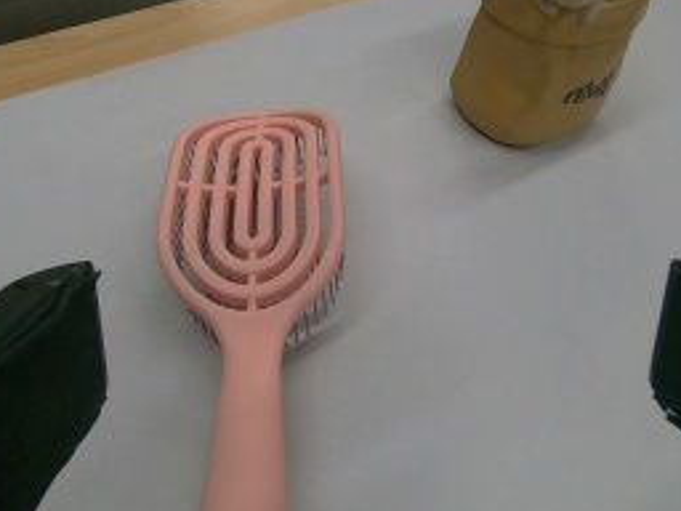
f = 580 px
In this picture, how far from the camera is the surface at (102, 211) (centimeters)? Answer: ~26.7 cm
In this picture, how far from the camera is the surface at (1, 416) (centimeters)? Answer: ~6.5 cm
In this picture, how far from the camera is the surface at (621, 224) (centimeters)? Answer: ~27.8 cm
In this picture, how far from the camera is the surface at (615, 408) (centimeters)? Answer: ~22.0 cm
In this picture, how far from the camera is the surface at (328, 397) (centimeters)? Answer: ~21.6 cm
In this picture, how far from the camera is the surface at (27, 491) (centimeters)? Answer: ~7.0 cm
